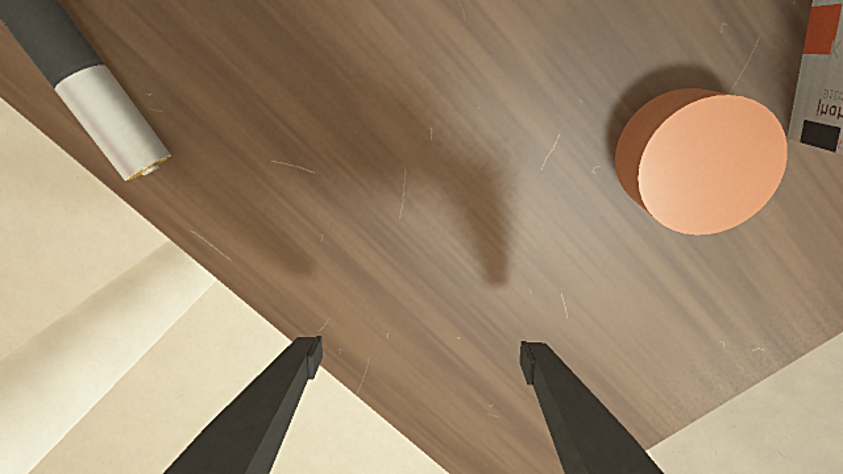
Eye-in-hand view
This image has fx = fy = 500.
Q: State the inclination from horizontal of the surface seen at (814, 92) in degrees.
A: 90°
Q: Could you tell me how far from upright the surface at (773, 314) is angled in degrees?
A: 90°
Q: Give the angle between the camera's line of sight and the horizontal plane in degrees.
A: 68°
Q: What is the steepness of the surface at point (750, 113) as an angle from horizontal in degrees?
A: 0°
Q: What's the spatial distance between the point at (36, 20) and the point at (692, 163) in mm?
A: 216 millimeters
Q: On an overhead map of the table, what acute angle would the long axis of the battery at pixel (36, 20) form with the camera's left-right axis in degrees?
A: 61°
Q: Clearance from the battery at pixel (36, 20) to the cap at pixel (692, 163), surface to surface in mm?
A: 165 millimeters
